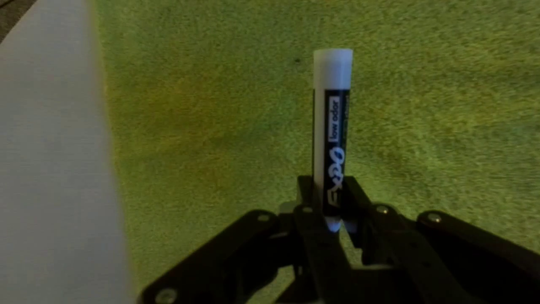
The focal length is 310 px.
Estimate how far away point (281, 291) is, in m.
0.239
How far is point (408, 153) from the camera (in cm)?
19.0
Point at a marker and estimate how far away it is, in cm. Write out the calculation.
Position in the image: (332, 62)
Endpoints: (312, 139), (346, 140)
Size in the image = sqrt((346 - 312)^2 + (140 - 139)^2) = 34 px
Real size ≈ 1.5 cm
Depth = focal length * real size / size in the image = 310 * 1.5 / 34 = 13.7 cm
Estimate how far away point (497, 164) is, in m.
0.177
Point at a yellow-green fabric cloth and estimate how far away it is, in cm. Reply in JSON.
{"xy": [209, 60], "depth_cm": 21.4}
